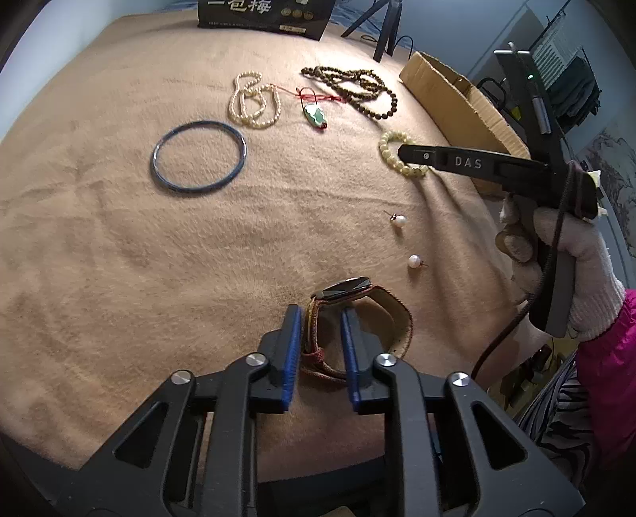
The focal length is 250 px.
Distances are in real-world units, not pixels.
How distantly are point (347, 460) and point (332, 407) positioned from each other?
37 millimetres

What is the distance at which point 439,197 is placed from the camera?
0.673ft

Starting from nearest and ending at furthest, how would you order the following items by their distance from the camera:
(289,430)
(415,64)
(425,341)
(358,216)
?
1. (289,430)
2. (425,341)
3. (358,216)
4. (415,64)

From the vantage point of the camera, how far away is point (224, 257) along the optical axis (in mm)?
126

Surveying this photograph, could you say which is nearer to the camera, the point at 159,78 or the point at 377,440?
the point at 377,440

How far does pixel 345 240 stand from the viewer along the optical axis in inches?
6.05

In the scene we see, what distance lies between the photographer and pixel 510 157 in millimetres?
105

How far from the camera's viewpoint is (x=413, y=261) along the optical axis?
0.160m

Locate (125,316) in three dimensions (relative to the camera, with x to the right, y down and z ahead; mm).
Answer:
(-99, 33, 93)

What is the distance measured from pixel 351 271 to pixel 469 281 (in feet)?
0.363

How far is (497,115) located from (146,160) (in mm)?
506

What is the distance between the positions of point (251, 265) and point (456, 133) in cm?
28.5

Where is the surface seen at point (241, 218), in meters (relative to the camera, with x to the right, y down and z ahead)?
(-0.046, -0.019, 0.138)

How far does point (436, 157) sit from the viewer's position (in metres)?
0.150

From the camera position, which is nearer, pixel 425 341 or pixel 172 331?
pixel 172 331

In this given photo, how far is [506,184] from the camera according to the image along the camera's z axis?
0.115 m

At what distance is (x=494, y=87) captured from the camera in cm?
137.4

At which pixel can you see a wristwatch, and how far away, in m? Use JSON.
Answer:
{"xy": [343, 289], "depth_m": 0.120}
